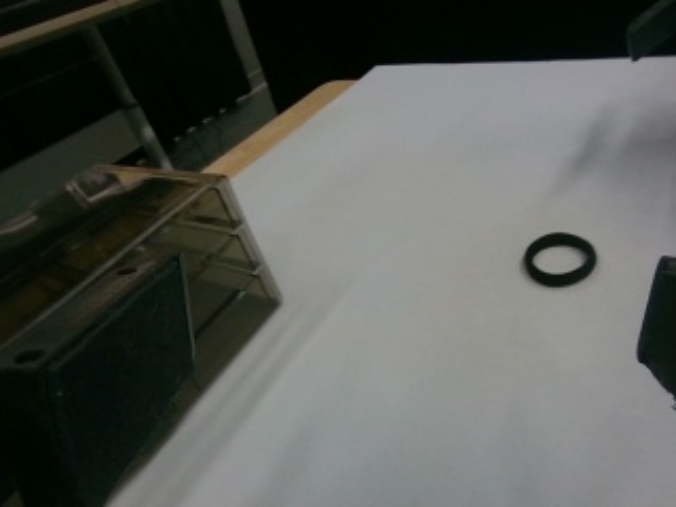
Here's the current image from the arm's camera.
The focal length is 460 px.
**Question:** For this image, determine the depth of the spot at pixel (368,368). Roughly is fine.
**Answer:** Roughly 27 cm.

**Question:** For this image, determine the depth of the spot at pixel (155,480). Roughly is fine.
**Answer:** Roughly 25 cm.

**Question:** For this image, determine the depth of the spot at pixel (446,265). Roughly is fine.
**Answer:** Roughly 32 cm.

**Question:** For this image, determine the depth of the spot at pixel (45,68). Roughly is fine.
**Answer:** Roughly 156 cm.

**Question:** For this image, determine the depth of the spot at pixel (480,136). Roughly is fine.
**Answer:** Roughly 45 cm.

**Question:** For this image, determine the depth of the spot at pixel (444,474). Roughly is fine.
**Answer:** Roughly 21 cm.

